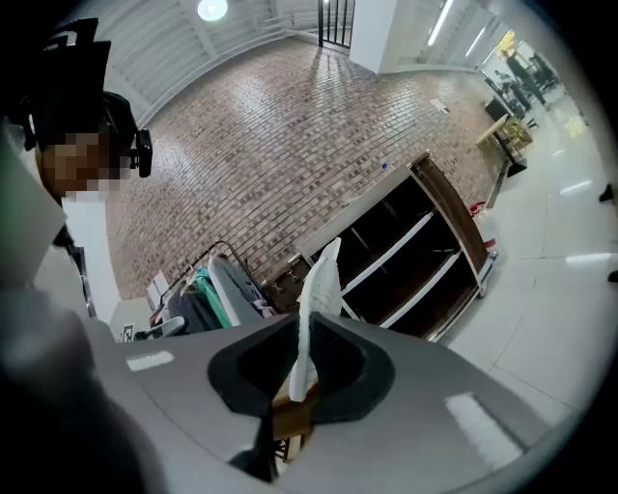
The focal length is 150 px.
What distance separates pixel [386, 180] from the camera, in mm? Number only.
690
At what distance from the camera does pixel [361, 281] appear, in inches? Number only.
26.1
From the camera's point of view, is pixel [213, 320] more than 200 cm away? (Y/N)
N
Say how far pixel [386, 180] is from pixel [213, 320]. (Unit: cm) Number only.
137.8
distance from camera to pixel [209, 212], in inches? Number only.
48.7
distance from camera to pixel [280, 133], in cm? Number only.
127.6
